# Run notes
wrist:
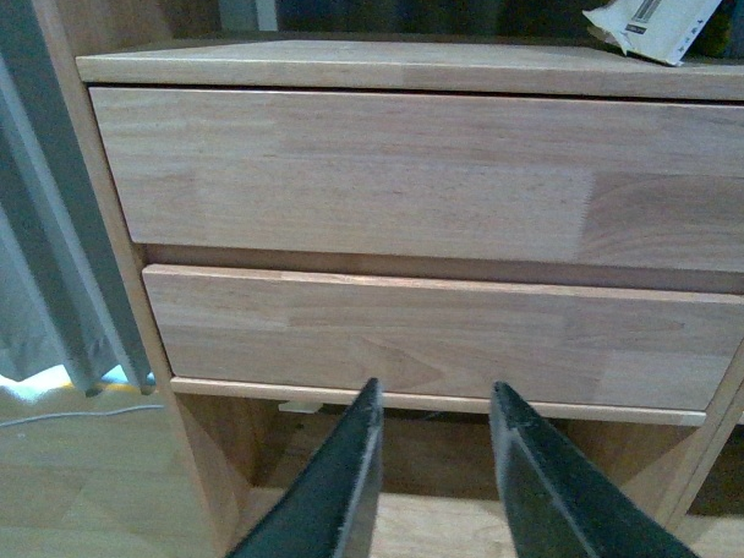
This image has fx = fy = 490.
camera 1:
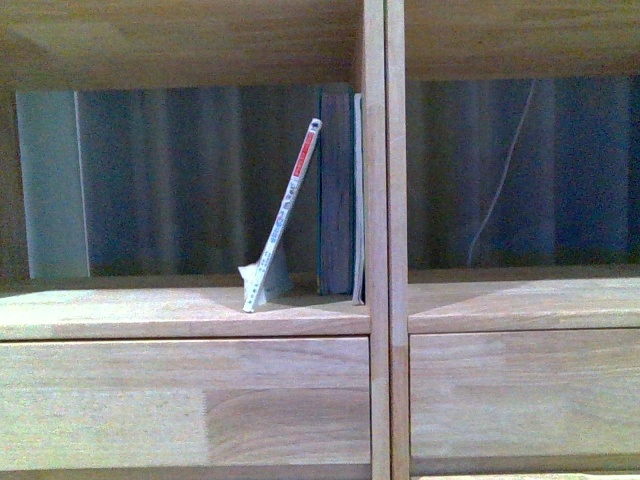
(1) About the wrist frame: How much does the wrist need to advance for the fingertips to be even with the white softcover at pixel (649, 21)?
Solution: 35.8 centimeters
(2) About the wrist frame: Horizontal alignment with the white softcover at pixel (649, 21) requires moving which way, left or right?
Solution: right
